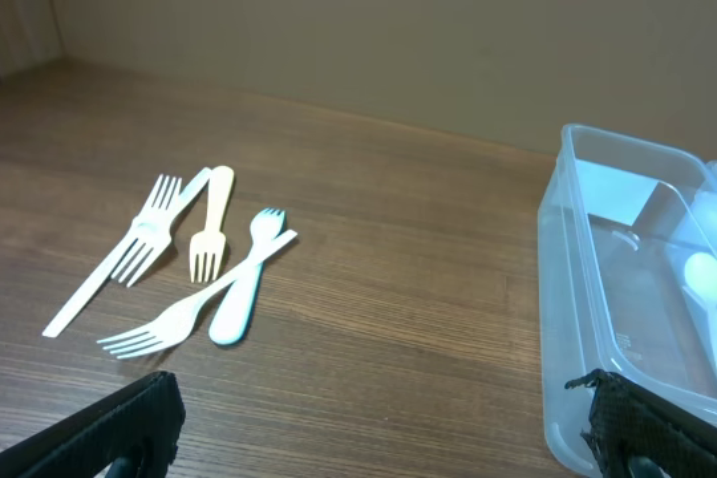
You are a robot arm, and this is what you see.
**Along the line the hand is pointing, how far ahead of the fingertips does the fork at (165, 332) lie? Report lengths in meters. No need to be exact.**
Still 0.15 m.

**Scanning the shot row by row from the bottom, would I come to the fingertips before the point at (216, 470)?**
No.

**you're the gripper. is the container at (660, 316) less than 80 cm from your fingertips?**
yes

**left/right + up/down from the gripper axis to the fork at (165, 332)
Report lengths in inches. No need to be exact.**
In the end effector's frame, pointing the fingers straight at the fork at (165, 332) calls for a shift of 6 in to the left and 4 in down.

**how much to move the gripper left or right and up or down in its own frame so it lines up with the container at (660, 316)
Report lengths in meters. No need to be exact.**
The sideways and vertical offset from the gripper's axis to the container at (660, 316) is 0.24 m to the right and 0.15 m down.

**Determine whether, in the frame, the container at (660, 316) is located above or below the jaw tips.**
In the frame, the container at (660, 316) is above the jaw tips.

